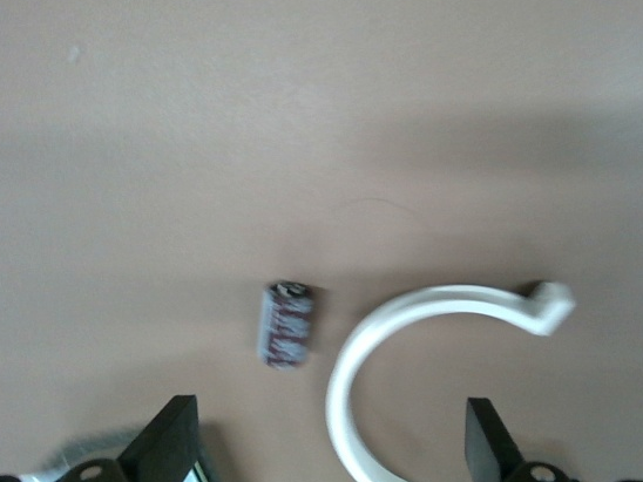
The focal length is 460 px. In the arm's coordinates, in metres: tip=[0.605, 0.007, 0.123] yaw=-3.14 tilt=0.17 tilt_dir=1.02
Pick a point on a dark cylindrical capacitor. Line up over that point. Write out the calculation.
Dark cylindrical capacitor: pixel (288, 300)
Going straight down, the gripper lands at: (362, 300)
Offset right in the picture ≈ -0.042 m
Offset up in the picture ≈ 0.009 m
Picture right, in the arm's axes = (cos(yaw), sin(yaw)) = (cos(-3.14), sin(-3.14)) = (-1.000, -0.002)
Picture up, in the arm's axes = (-sin(yaw), cos(yaw)) = (0.002, -1.000)
Move = offset right × picture right + offset up × picture up = -0.042 × (-1.000, -0.002) + 0.009 × (0.002, -1.000) = (0.042, -0.009) m
Target = tip + move = (0.605, 0.007) + (0.042, -0.009) = (0.647, -0.002) m
Length of the move = √(0.042² + (-0.009)²) = 0.043 m
Already lined up (within 0.02 m)? 0.043 ≥ 0.02, so no
